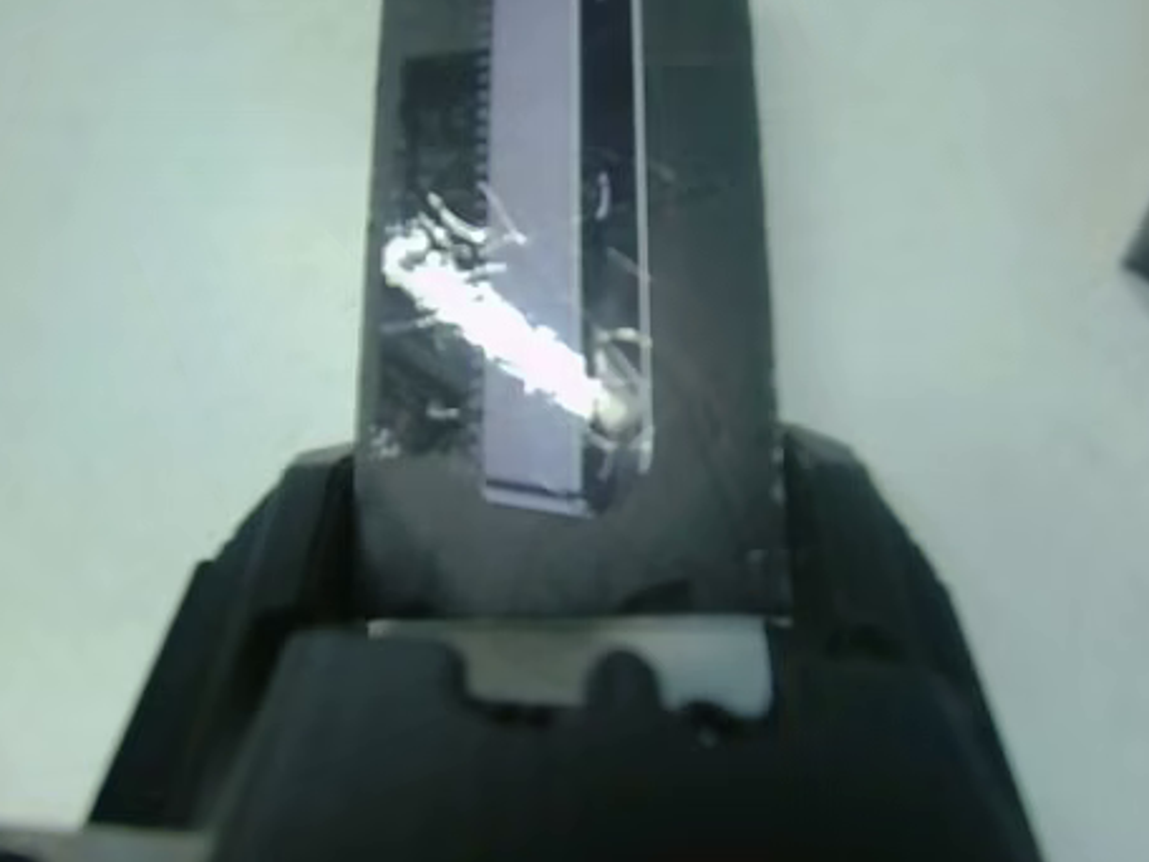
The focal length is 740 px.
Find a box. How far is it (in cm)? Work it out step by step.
Pixel: (570, 439)
Endpoints: (371, 260), (764, 260)
Span in the image = 764 - 371 = 393 px
True span ≈ 5.2 cm
Distance from the camera = focal length · true span / span in the image = 740 · 5.2 / 393 = 9.8 cm
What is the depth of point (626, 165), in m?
0.098
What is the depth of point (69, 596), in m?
0.115
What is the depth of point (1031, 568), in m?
0.121
